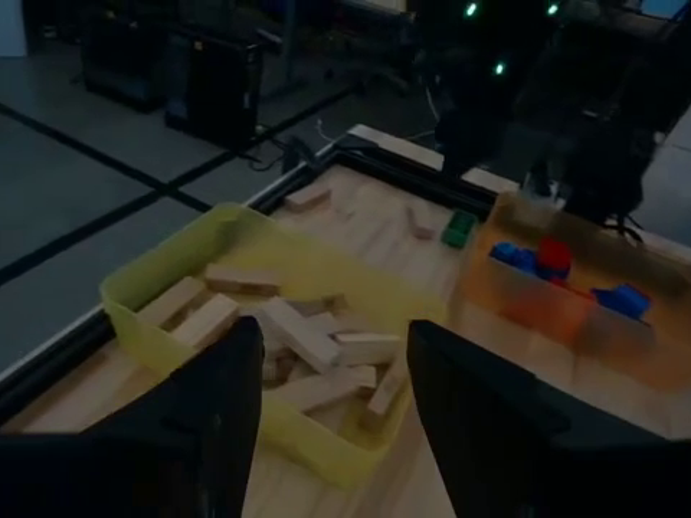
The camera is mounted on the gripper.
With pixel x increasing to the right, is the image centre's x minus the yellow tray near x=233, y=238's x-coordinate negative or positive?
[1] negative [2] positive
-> [2] positive
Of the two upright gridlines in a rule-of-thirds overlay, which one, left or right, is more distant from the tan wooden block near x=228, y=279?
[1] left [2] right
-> [2] right
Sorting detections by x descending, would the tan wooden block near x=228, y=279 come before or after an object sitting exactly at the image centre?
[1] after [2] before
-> [1] after
